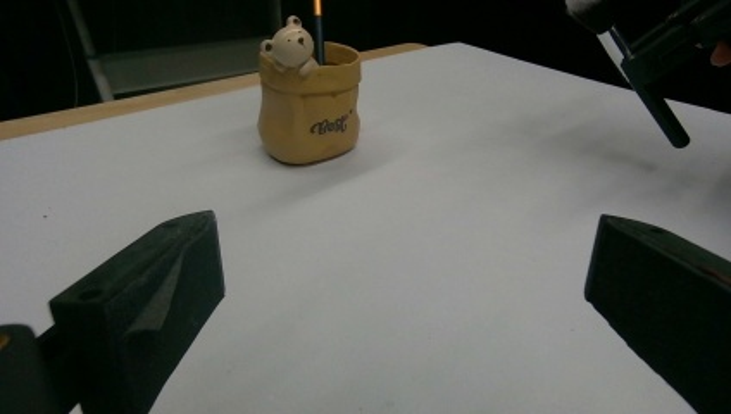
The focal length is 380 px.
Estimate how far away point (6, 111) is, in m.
1.209
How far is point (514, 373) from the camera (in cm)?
17.1
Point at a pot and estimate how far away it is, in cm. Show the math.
Location: (309, 107)
Edge pixels: (261, 82), (359, 82)
Span in the image = 359 - 261 = 98 px
Actual span ~ 7.3 cm
Distance from the camera = focal length * actual span / span in the image = 380 * 7.3 / 98 = 28.3 cm
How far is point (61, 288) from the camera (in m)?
0.193
